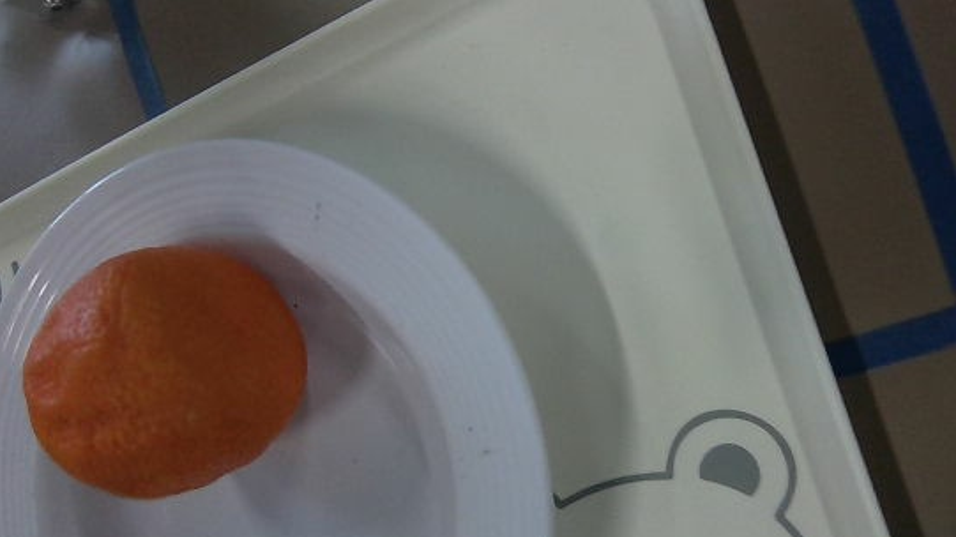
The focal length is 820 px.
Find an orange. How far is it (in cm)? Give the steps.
Pixel: (166, 364)
Edge pixels: (107, 260), (216, 477)
Apparent size = √((216 - 107)² + (477 - 260)²) = 243 px
Physical size ≈ 6.7 cm
Distance = focal length × physical size / apparent size = 820 × 6.7 / 243 = 22.6 cm
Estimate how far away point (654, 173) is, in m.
0.239
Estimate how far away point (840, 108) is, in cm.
22.4
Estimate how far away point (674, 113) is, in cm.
23.7
